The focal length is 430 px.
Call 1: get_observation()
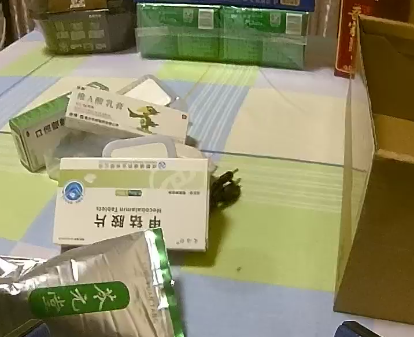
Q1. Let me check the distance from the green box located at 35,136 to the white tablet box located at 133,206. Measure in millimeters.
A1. 145 millimeters

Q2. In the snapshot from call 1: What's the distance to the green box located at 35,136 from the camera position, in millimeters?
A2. 415 millimeters

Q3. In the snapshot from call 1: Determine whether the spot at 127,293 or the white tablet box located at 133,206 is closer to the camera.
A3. The spot at 127,293

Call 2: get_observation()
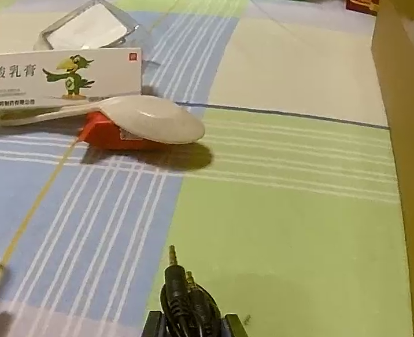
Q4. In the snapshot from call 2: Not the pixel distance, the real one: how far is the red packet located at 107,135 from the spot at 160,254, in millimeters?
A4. 84 millimeters

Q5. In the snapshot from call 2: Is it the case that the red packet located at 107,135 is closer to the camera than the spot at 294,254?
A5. No

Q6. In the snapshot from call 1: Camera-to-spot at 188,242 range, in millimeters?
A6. 349 millimeters

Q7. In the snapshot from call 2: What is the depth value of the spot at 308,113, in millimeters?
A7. 296 millimeters

